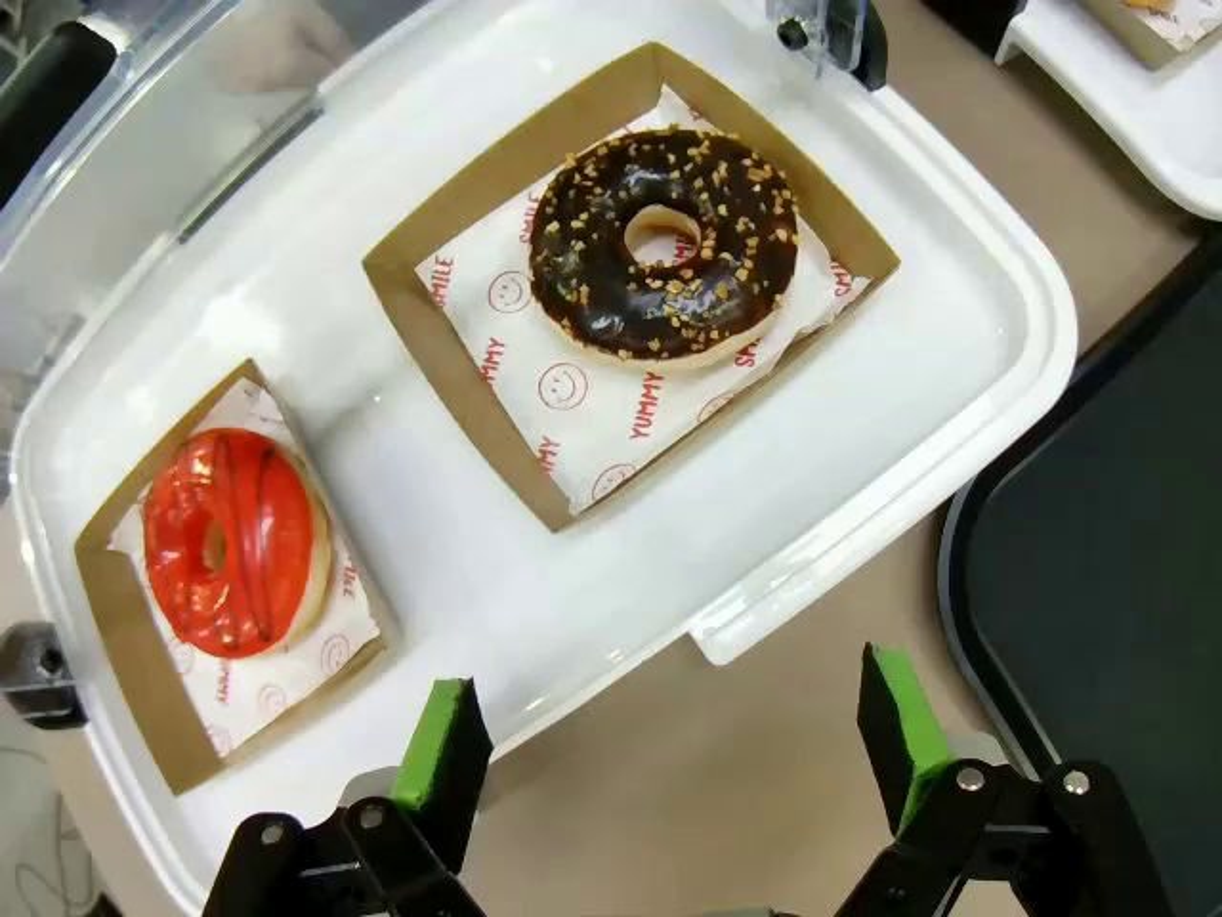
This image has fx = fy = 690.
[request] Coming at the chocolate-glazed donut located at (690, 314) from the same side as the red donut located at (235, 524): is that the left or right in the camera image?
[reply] left
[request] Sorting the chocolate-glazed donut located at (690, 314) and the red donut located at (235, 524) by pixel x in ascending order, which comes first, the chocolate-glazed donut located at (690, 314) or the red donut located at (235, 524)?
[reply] the red donut
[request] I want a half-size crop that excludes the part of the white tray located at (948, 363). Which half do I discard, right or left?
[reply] right
